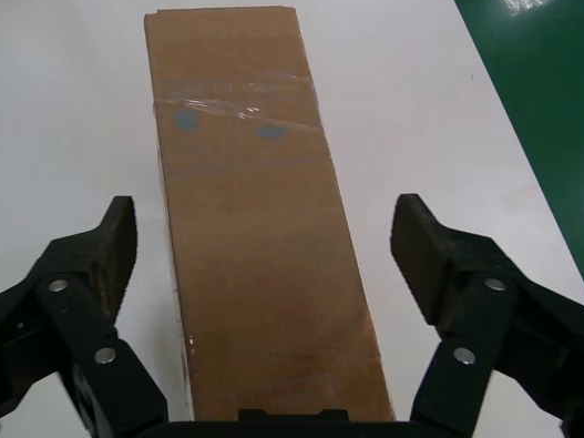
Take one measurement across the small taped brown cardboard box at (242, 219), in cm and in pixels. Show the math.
Physical span ≈ 5.9 cm
Opposite edges: (170, 229), (342, 206)
Span in pixels = √((342 - 170)² + (229 - 206)²) = 174 px
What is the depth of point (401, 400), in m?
0.307
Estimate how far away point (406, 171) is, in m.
0.363
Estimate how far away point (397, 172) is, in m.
0.362
